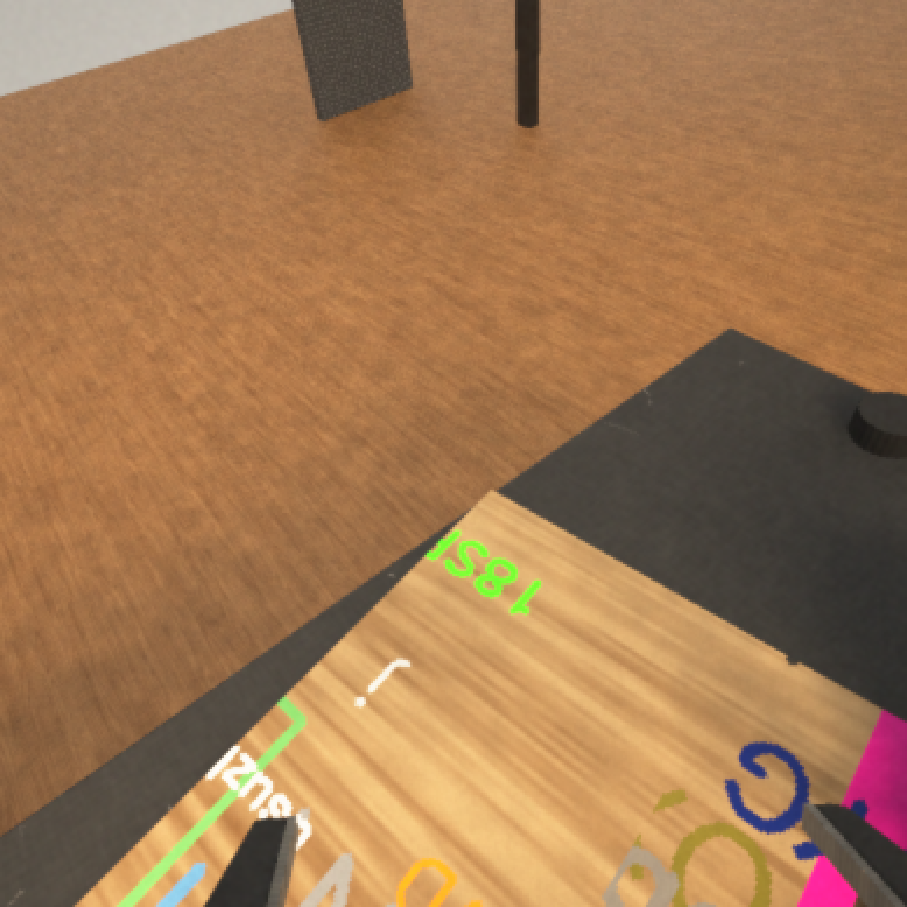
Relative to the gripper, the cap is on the right.
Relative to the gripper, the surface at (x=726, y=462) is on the right.
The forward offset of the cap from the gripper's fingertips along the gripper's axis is 14.3cm.
